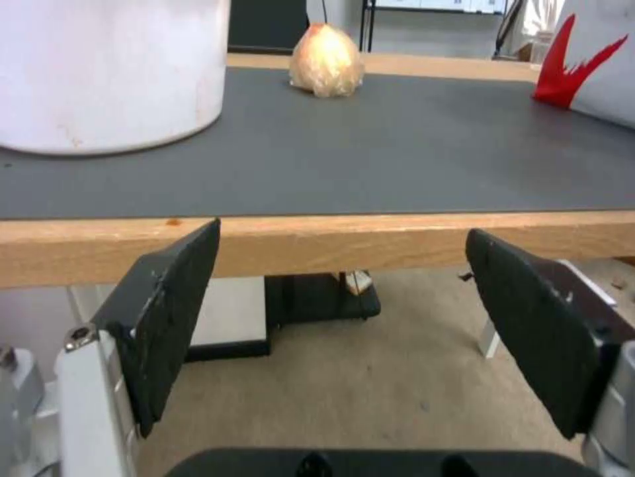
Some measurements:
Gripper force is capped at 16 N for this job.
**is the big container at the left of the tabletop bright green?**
No, the big container on the left is white.

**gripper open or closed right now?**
It's open, with the two black fingers spread wide apart.

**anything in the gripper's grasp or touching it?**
Nothing, the fingers are empty

**Between the surface at (135, 338) and the surface at (306, 72), what's closest to the camera?**
the surface at (135, 338)

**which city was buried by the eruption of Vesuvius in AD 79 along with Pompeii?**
Herculaneum was buried in the same eruption.

**depth of the surface at (188, 432)**
~93.6 cm

**Is the ball at pixel (326, 61) in front of the spot at pixel (113, 72), as seen from the camera? (Y/N)**
N

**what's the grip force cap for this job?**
The grip force is capped at 16 N.

